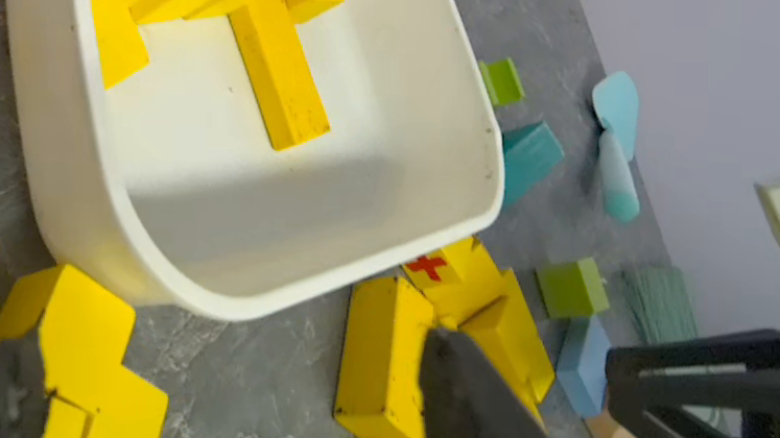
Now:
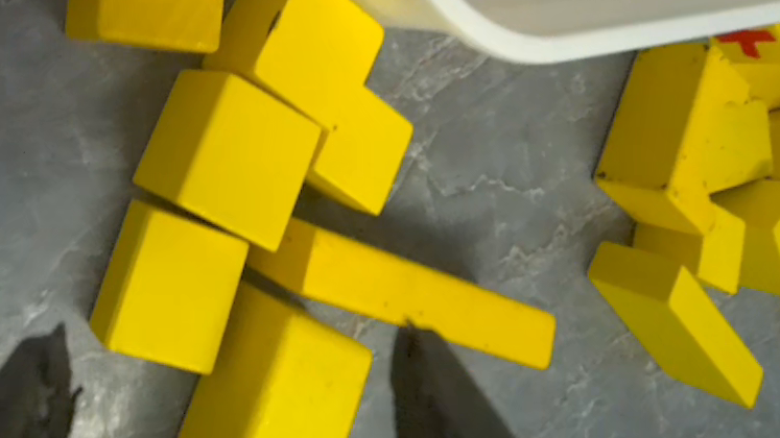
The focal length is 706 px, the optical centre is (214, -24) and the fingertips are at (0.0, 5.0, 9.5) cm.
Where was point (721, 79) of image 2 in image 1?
[411, 304]
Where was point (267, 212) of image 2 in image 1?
out of view
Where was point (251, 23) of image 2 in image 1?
[18, 324]
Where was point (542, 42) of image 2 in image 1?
[250, 300]
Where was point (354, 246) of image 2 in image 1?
out of view
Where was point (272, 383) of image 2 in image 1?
out of view
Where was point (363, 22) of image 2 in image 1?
[118, 306]
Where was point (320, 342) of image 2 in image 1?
out of view
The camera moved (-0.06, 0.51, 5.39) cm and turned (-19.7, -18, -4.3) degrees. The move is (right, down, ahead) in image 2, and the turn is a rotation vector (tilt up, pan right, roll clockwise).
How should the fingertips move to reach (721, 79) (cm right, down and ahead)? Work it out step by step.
In image 1: (411, 304)
Lens distortion: small
With the camera's turn undone = (411, 304) rotated by (19.7, 18, 4.3) degrees = (629, 86)
Shift in x = 629 − 721 = -92 px
Pixels from centre = 629 − 214 = 415 px
Depth = (focal length × move right − pixels from centre × move ahead) / shift = (706 × (-0.06) − 415 × 5.39) / (-92) = (-42.36 − 2236.85) / (-92) = -2279.21 / (-92) = 24.8 cm
Right of the camera ≈ 17.8 cm
Down from the camera ≈ 3.4 cm
From the fingertips = (right, down, depth) − fingertips = (17.8, 3.4, 24.8) − (0.0, 5.0, 9.5) = (17.8, -1.6, 15.3) cm
Between the fingers? no
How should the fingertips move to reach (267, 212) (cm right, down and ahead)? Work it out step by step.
In image 1: out of view, so can't triangulate
Estimated depth ≈ 16.5 cm
Right of the camera ≈ 1.2 cm
Down from the camera ≈ 5.2 cm
From the fingertips = (right, down, depth) − fingertips = (1.2, 5.2, 16.5) − (0.0, 5.0, 9.5) = (1.2, 0.2, 7.0) cm
Between the fingers? no
